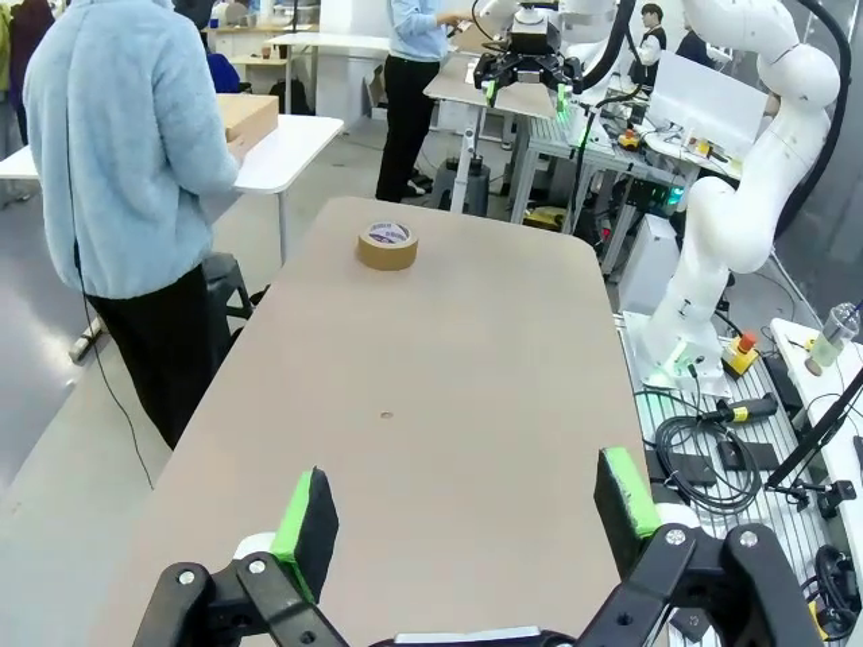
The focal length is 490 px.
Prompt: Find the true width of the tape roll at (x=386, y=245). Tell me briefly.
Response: Around 0.108 m, I'd say.

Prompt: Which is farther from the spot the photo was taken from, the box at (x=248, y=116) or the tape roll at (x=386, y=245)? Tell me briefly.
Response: I think the box.

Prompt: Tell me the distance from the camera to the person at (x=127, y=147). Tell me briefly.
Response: Roughly 0.636 m from the viewpoint.

